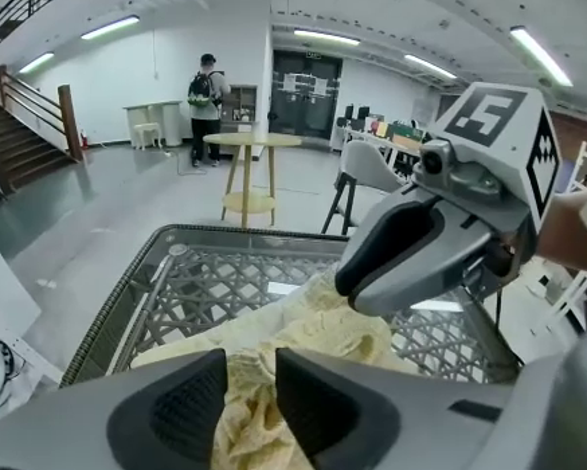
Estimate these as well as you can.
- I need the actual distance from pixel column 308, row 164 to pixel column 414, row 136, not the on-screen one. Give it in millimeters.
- 1810 mm
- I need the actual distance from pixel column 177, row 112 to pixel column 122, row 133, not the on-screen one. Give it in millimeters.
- 1397 mm
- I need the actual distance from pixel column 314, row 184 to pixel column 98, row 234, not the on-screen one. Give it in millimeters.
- 2624 mm
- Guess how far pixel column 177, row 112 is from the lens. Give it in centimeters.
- 279.6 cm
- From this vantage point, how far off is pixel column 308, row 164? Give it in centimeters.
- 375.7 cm
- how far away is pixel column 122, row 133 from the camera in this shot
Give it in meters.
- 2.910 m
